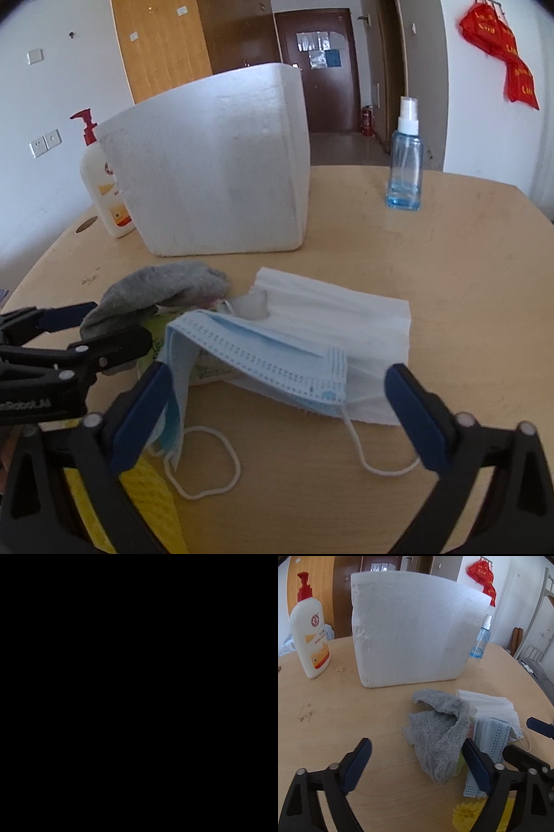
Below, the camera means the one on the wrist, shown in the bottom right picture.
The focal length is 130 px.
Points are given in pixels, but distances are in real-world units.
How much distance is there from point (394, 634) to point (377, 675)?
2.53 inches

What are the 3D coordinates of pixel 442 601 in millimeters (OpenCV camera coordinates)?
(29, -103, 115)

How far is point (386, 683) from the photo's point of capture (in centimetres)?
18.9

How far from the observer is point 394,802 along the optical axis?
0.305 ft

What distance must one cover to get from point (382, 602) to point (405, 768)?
17.0 cm

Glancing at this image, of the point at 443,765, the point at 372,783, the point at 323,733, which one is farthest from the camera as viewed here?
the point at 323,733

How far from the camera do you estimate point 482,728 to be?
0.117m

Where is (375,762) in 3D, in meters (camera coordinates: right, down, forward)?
(-0.044, 0.071, 0.119)

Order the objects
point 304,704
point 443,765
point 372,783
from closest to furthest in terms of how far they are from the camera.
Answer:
point 443,765 < point 372,783 < point 304,704

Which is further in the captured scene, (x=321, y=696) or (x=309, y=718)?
(x=321, y=696)

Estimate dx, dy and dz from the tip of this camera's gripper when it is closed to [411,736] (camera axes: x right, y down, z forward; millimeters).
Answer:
(-5, 3, 12)

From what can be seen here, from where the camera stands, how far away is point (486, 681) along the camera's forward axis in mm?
251

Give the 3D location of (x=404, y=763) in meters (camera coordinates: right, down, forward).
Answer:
(-0.013, 0.073, 0.124)

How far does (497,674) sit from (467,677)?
0.368 feet

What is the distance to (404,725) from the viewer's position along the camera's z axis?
0.157 metres

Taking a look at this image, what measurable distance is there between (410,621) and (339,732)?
0.152 metres

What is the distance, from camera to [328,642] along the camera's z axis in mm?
286

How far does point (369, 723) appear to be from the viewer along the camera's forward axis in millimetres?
150

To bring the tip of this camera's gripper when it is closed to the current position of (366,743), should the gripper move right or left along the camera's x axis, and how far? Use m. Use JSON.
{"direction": "left", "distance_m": 0.040}

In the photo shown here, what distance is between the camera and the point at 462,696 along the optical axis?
0.189 metres

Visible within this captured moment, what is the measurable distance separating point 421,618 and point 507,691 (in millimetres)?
243

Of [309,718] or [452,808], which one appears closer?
[452,808]

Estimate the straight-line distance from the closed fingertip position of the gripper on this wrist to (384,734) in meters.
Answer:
0.040

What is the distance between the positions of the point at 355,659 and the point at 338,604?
60.44 inches

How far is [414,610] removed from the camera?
0.118 m

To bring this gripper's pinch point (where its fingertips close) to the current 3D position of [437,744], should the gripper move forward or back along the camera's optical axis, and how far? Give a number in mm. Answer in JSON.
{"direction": "back", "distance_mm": 39}
